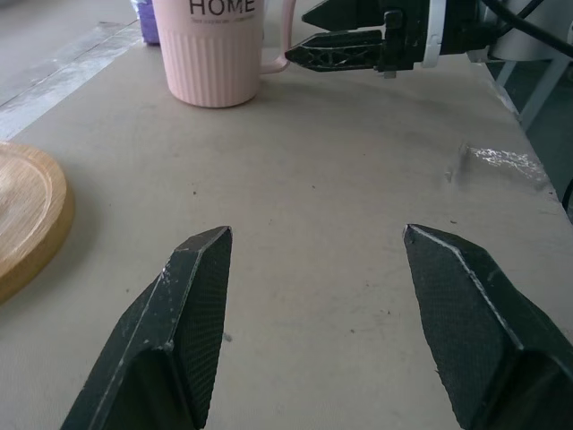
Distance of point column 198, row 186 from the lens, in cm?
21.0
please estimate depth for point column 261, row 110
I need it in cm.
27.3
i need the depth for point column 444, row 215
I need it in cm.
20.9
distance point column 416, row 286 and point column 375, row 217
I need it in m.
0.104
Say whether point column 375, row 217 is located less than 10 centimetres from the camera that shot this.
nope
